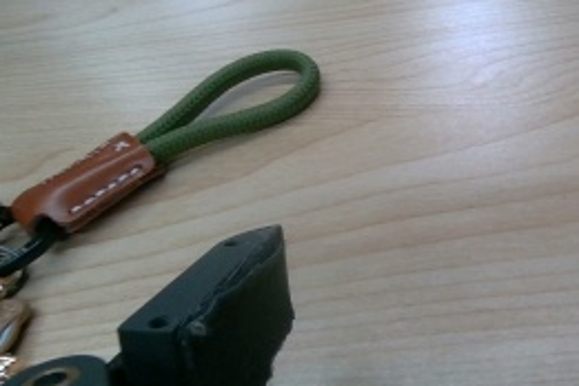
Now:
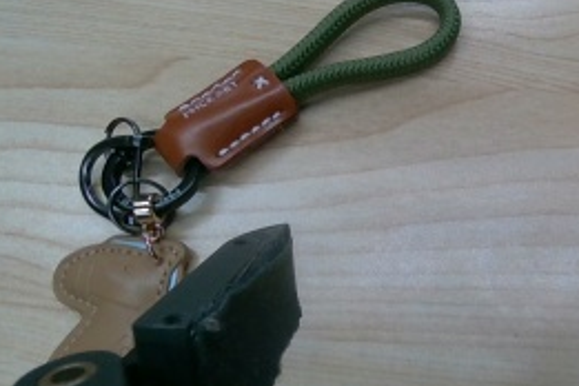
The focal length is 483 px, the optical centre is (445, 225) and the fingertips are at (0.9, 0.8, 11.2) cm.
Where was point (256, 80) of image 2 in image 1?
[117, 145]
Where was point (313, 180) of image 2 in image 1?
[173, 226]
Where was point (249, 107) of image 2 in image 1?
[108, 166]
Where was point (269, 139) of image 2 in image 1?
[130, 196]
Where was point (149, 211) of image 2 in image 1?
out of view
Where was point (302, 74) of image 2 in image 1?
[164, 135]
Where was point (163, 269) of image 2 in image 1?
out of view
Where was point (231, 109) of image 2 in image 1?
[90, 171]
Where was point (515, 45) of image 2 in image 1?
[375, 87]
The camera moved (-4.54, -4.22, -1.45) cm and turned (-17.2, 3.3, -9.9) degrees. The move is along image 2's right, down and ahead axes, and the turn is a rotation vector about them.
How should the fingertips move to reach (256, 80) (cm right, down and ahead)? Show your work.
Same point in image 1: (117, 145)
Lens distortion: small
With the camera's turn undone = (117, 145) rotated by (17.2, -3.3, 9.9) degrees = (65, -95)
Disparity in x = 65 − 256 = -191 px
Pixels from centre = 65 − 445 = -380 px
Depth = (focal length × move right − pixels from centre × move ahead) / disparity = (483 × (-4.54) − (-380) × (-1.45)) / (-191) = (-2192.82 − 551) / (-191) = -2743.82 / (-191) = 14.4 cm
Right of the camera = (x − centre x) × depth / focal length = (256 − 445) × 14.4 / 483 = -5.6 cm
Down from the camera = (y − centre y) × depth / focal length = (80 − 225) × 14.4 / 483 = -4.3 cm
From the fingertips = (right, down, depth) − fingertips = (-5.6, -4.3, 14.4) − (0.9, 0.8, 11.2) = (-6.5, -5.1, 3.2) cm
Between the fingers? no
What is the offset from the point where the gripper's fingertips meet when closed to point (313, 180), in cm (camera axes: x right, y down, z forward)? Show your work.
Same point in image 1: (173, 226)
Lens distortion: small
With the camera's turn undone = (173, 226) rotated by (17.2, -3.3, 9.9) degrees = (134, 19)
Disparity in x = 134 − 313 = -179 px
Pixels from centre = 134 − 445 = -311 px
Depth = (focal length × move right − pixels from centre × move ahead) / disparity = (483 × (-4.54) − (-311) × (-1.45)) / (-179) = (-2192.82 − 450.95) / (-179) = -2643.77 / (-179) = 14.8 cm
Right of the camera = (x − centre x) × depth / focal length = (313 − 445) × 14.8 / 483 = -4.0 cm
Down from the camera = (y − centre y) × depth / focal length = (180 − 225) × 14.8 / 483 = -1.4 cm
From the fingertips = (right, down, depth) − fingertips = (-4.0, -1.4, 14.8) − (0.9, 0.8, 11.2) = (-4.9, -2.2, 3.6) cm
Between the fingers? no
